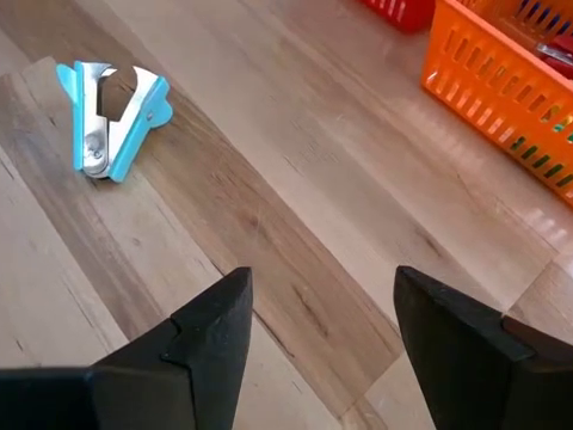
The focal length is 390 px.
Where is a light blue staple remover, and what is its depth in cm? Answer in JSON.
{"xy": [106, 139], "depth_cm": 17.5}
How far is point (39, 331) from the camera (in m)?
0.150
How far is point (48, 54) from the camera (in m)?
0.208
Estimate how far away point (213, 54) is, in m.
0.220
